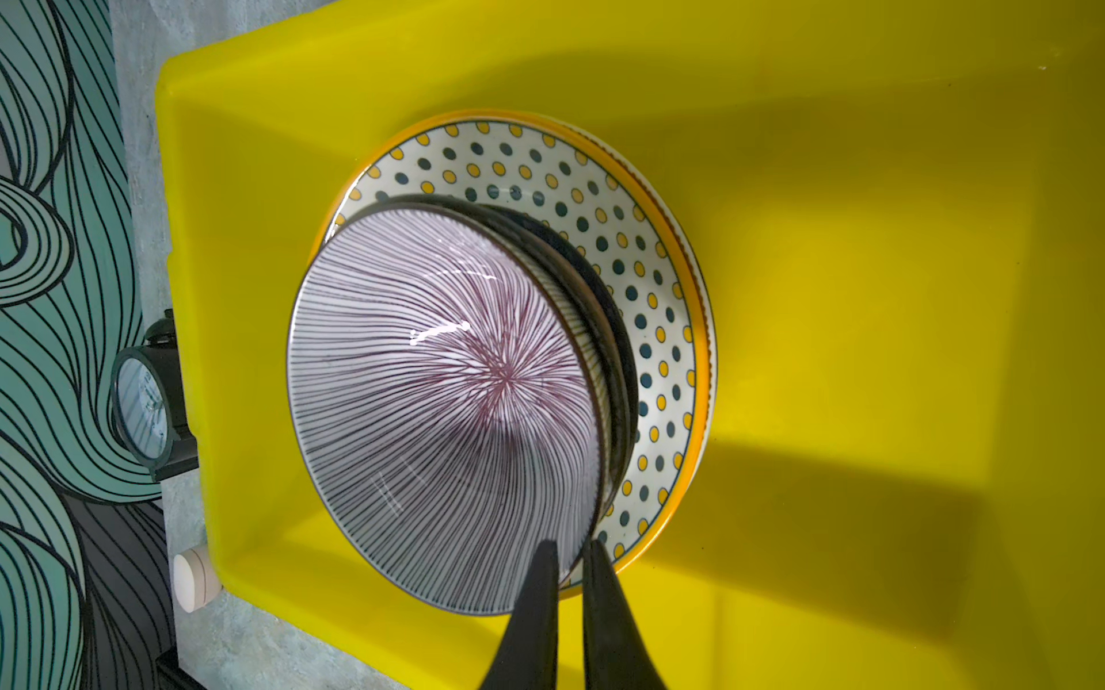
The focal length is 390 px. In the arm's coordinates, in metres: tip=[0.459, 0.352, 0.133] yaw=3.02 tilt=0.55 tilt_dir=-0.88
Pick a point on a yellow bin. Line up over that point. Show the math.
Yellow bin: at (838, 179)
Where the gripper would land: (586, 526)
Offset right in the image ≈ 0.073 m
Offset up in the image ≈ 0.105 m
Image right, in the arm's axes = (cos(yaw), sin(yaw)) = (cos(3.02), sin(3.02)) = (-0.993, 0.121)
Image up, in the arm's axes = (-sin(yaw), cos(yaw)) = (-0.121, -0.993)
Move = offset right × image right + offset up × image up = 0.073 × (-0.993, 0.121) + 0.105 × (-0.121, -0.993) = (-0.085, -0.095) m
Target = tip + move = (0.459, 0.352) + (-0.085, -0.095) = (0.374, 0.257) m
Distance to move = √((-0.085)² + (-0.095)²) = 0.127 m
Lined up already (within 0.02 m)? 0.127 ≥ 0.02, so no
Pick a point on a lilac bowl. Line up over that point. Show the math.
Lilac bowl: at (442, 406)
Where the gripper would land: (586, 526)
Offset right in the image ≈ -0.071 m
Offset up in the image ≈ 0.020 m
Image right, in the arm's axes = (cos(yaw), sin(yaw)) = (cos(3.02), sin(3.02)) = (-0.993, 0.121)
Image up, in the arm's axes = (-sin(yaw), cos(yaw)) = (-0.121, -0.993)
Move = offset right × image right + offset up × image up = -0.071 × (-0.993, 0.121) + 0.020 × (-0.121, -0.993) = (0.068, -0.028) m
Target = tip + move = (0.459, 0.352) + (0.068, -0.028) = (0.527, 0.324) m
Distance to move = √(0.068² + (-0.028)²) = 0.074 m
Lined up already (within 0.02 m)? 0.074 ≥ 0.02, so no
